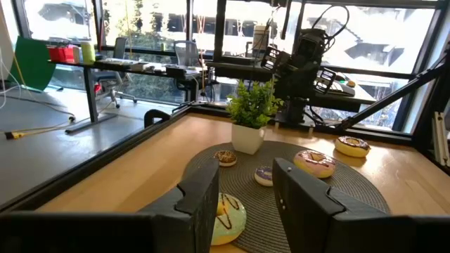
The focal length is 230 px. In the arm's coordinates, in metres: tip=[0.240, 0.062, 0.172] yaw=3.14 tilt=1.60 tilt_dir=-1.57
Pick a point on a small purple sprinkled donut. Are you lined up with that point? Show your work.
Small purple sprinkled donut: pixel (263, 172)
Where the gripper would land if lowered straight down: below the image
Error right in the image ≈ 0.073 m
Error up in the image ≈ 0.290 m
Image right, in the arm's axes = (cos(yaw), sin(yaw)) = (cos(3.14), sin(3.14)) = (-1.000, 0.002)
Image up, in the arm's axes = (-sin(yaw), cos(yaw)) = (-0.002, -1.000)
Move = error right × image right + error up × image up = 0.073 × (-1.000, 0.002) + 0.290 × (-0.002, -1.000) = (-0.074, -0.290) m
New position = tip + move = (0.240, 0.062) + (-0.074, -0.290) = (0.166, -0.228) m
Length of the move = √((-0.074)² + (-0.290)²) = 0.299 m
Lined up (within 0.02 m)? 0.299 ≥ 0.02, so no
